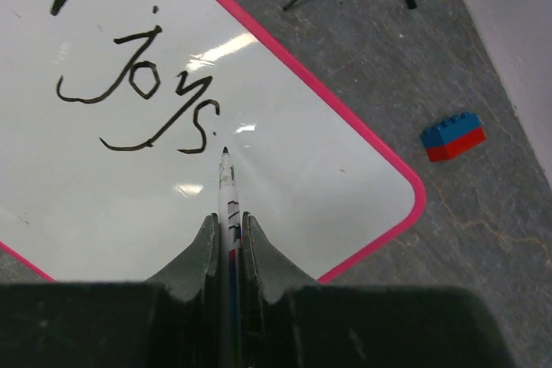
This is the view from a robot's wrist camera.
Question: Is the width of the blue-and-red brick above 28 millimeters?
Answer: Yes

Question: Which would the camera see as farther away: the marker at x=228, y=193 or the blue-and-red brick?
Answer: The blue-and-red brick

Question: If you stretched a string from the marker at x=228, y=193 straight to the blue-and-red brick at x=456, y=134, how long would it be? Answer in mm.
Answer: 386 millimeters

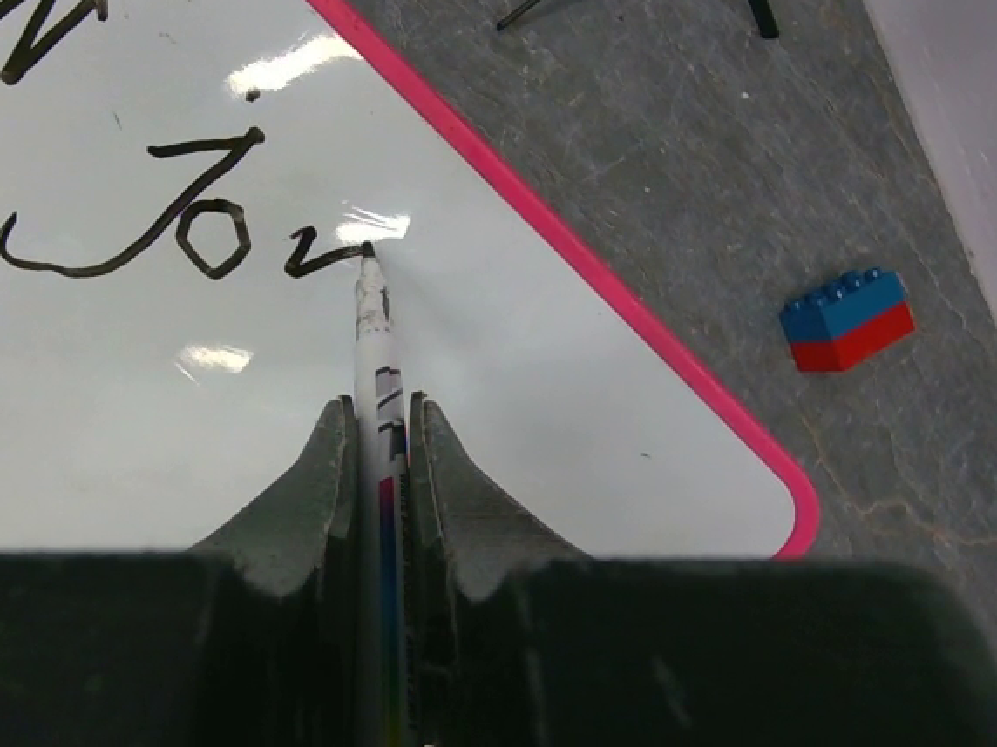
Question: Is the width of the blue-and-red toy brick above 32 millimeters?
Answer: Yes

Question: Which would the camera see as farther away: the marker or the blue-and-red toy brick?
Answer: The blue-and-red toy brick

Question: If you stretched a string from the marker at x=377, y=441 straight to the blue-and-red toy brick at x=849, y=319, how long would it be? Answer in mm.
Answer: 413 millimeters

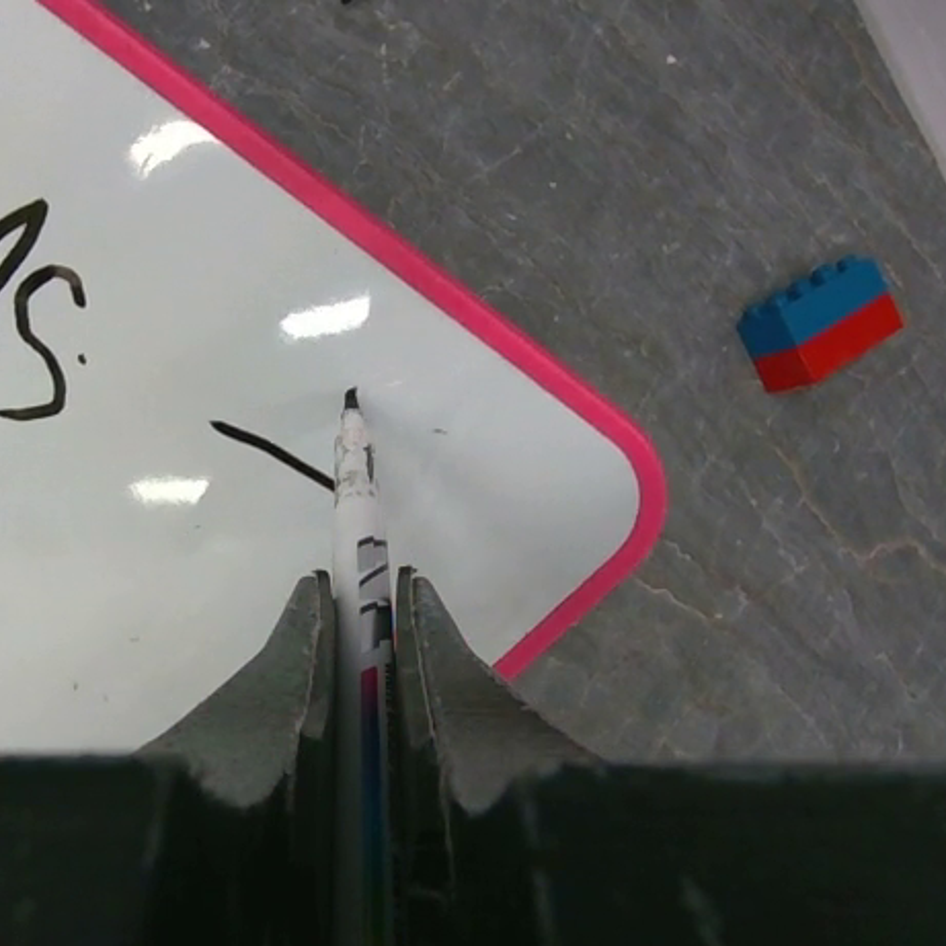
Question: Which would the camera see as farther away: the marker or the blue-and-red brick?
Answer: The blue-and-red brick

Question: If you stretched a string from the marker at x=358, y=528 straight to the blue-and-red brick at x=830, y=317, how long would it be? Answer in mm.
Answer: 354 millimeters

